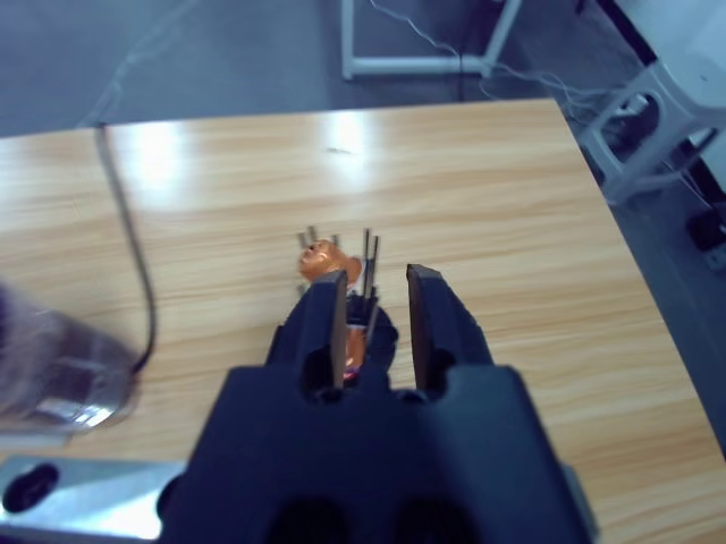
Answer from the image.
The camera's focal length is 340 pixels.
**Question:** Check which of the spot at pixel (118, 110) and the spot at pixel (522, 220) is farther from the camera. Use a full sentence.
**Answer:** Between the spot at pixel (522, 220) and the spot at pixel (118, 110), the one that lies farther from the camera is the spot at pixel (118, 110).

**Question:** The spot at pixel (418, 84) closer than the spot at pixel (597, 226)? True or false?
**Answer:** false

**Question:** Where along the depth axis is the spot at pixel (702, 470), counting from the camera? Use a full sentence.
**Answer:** The spot at pixel (702, 470) sits 35.5 centimetres from the camera.

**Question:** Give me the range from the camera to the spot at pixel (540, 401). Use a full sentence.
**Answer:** In this image, the depth of the spot at pixel (540, 401) is roughly 37.2 centimetres.

